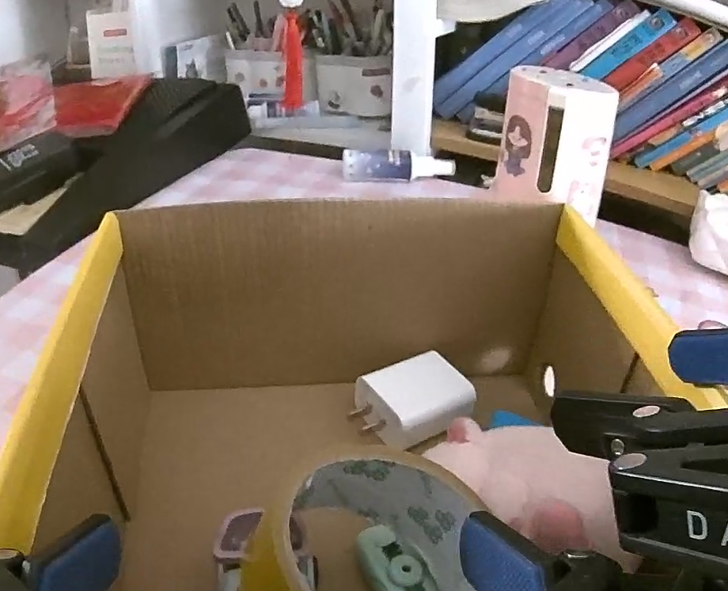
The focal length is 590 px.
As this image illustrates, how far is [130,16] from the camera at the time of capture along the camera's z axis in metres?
0.745

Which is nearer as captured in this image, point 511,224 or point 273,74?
point 511,224

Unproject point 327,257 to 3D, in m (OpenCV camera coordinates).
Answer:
(-0.018, -0.019, 0.295)

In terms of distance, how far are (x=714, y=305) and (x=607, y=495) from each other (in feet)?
1.170

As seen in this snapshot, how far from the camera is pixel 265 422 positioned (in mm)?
310

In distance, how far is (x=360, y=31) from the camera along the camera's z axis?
2.528 feet

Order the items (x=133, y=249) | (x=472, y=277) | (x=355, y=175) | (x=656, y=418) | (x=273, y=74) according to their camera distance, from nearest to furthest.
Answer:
(x=656, y=418)
(x=133, y=249)
(x=472, y=277)
(x=355, y=175)
(x=273, y=74)

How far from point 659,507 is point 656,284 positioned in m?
0.429

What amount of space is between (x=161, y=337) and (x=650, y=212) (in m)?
0.513

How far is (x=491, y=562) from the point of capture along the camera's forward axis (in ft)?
0.381

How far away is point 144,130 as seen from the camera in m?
0.605

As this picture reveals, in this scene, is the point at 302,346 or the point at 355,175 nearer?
the point at 302,346

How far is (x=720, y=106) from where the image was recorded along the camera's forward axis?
21.33 inches

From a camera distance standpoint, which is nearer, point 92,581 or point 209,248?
point 92,581

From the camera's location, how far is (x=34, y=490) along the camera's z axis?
0.143m

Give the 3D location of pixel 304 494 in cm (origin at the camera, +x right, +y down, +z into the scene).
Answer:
(-1.9, 6.3, 18.1)

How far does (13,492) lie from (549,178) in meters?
0.365

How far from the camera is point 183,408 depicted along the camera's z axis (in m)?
0.313

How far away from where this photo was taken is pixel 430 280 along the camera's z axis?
0.310m

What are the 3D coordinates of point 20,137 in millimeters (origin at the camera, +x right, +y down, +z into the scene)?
(-389, -198, 588)

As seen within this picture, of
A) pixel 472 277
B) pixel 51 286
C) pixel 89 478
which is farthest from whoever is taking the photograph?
pixel 51 286

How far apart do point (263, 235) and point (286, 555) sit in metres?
0.168

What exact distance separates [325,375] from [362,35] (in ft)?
1.957
